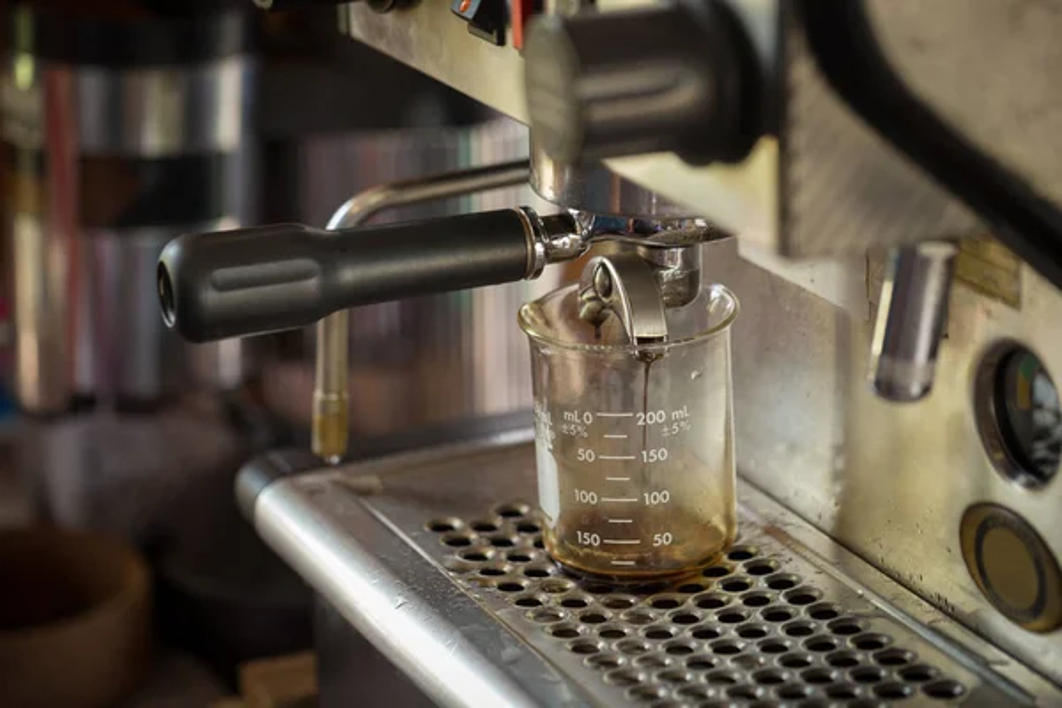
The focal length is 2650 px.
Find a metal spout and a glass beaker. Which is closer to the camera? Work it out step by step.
Metal spout: at (912, 321), depth ≈ 77.7 cm
Glass beaker: at (634, 438), depth ≈ 91.2 cm
Depths: 77.7 < 91.2
Closer: metal spout
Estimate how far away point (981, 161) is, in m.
0.73
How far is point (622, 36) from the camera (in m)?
0.72
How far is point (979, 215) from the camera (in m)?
0.73
